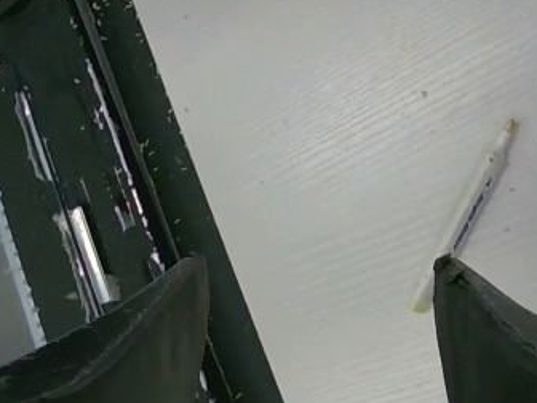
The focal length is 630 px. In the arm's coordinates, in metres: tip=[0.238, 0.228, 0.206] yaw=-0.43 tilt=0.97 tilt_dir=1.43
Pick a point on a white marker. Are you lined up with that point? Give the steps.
White marker: pixel (481, 186)
Where the gripper would land if lowered straight down: (459, 236)
Gap right in the picture ≈ 0.011 m
Gap up in the picture ≈ 0.026 m
Picture right, in the arm's axes = (cos(yaw), sin(yaw)) = (cos(-0.43), sin(-0.43)) = (0.909, -0.417)
Picture up, in the arm's axes = (-sin(yaw), cos(yaw)) = (0.417, 0.909)
Move = gap right · picture right + gap up · picture up = 0.011 · (0.909, -0.417) + 0.026 · (0.417, 0.909) = (0.021, 0.019) m
Target = tip + move = (0.238, 0.228) + (0.021, 0.019) = (0.259, 0.247) m
Length of the move = √(0.021² + 0.019²) = 0.028 m
Lined up (within 0.02 m)? 0.028 ≥ 0.02, so no
